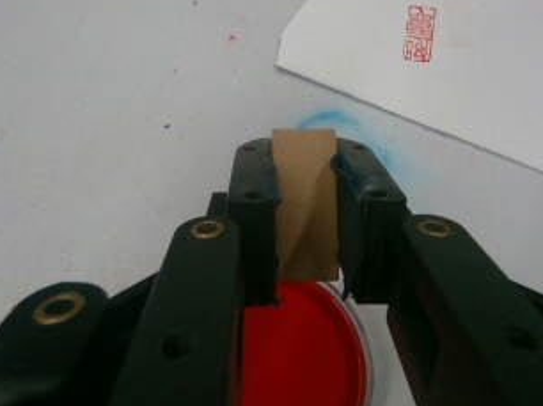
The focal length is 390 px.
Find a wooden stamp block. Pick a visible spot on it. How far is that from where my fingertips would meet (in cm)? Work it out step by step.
Where the fingertips would meet: at (297, 180), depth ≈ 10.8 cm
Wooden stamp block: at (307, 201), depth ≈ 10.0 cm
Ahead = object depth − fingertip depth = 10.0 − 10.8 = -0.8 cm
Right of the fingertips ≈ 0.2 cm
Down from the fingertips ≈ 0.6 cm
Total distance = √(ahead² + right² + down²) = √((-0.8)² + 0.2² + 0.6²) = 1.0 cm
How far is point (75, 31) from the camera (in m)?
0.209
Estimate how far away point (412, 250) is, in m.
0.073
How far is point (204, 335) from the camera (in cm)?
5.3
